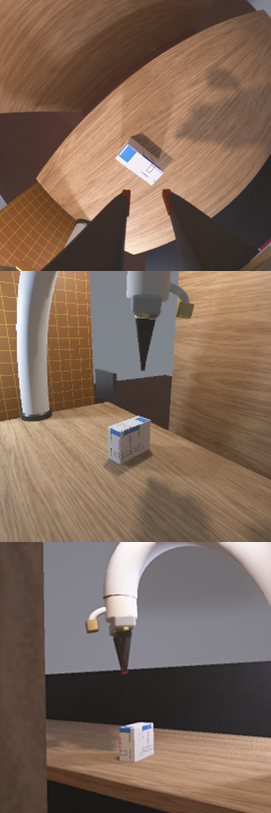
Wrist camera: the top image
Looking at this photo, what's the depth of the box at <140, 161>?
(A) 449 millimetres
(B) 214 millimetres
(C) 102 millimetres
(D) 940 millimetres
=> (B)
